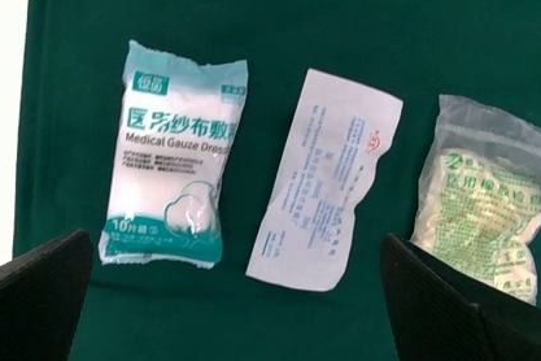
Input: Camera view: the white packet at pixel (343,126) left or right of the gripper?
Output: right
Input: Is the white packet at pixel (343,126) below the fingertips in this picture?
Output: no
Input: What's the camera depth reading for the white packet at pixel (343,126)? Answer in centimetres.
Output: 25.7 cm
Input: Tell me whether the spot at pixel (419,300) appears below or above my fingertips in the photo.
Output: below
